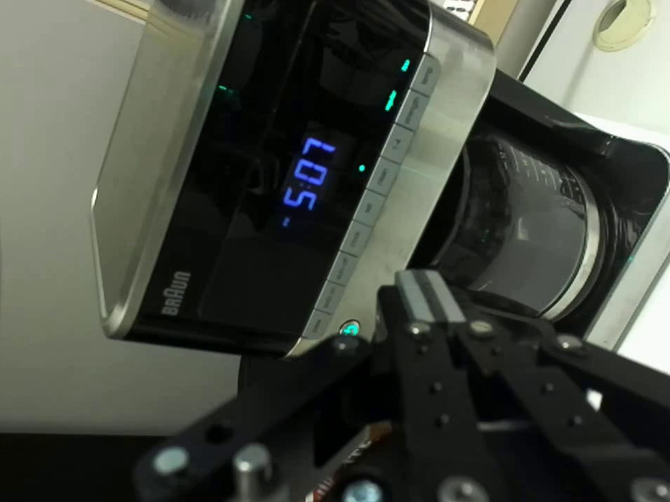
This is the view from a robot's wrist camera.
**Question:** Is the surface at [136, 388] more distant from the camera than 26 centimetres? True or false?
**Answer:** true

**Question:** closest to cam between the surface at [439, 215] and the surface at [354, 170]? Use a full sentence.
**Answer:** Out of the surface at [439, 215] and the surface at [354, 170], closest to the camera is the surface at [354, 170].

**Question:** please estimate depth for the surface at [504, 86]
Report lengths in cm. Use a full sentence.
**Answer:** Relative to the camera, the surface at [504, 86] sits at a depth of 33.5 centimetres.

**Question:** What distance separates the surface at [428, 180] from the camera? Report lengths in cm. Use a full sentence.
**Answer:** In this image, the depth of the surface at [428, 180] is roughly 25.4 centimetres.

